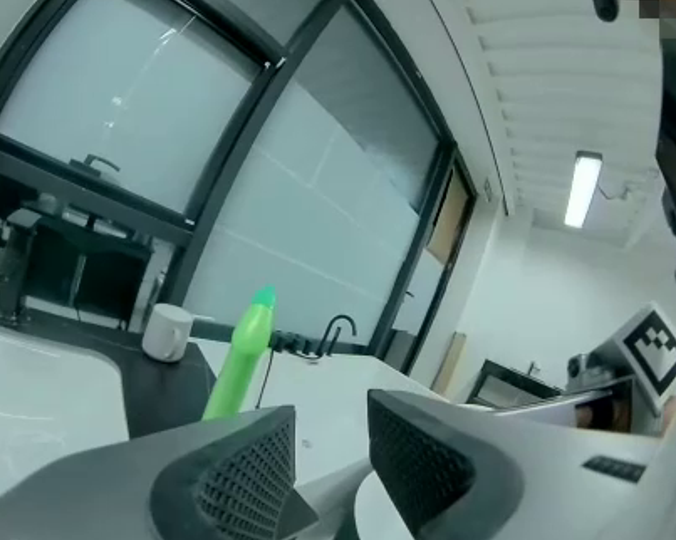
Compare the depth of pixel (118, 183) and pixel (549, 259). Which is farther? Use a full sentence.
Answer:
Between pixel (549, 259) and pixel (118, 183), the one that lies farther from the camera is pixel (549, 259).
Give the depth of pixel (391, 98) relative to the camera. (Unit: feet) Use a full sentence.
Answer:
Pixel (391, 98) has a depth from the camera of 5.0 ft.
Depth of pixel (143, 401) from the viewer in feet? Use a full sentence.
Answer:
The depth at pixel (143, 401) is 0.9 ft.
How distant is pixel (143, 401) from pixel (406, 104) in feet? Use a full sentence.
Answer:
Measured in 3D, the distance from pixel (406, 104) to pixel (143, 401) is 6.9 ft.
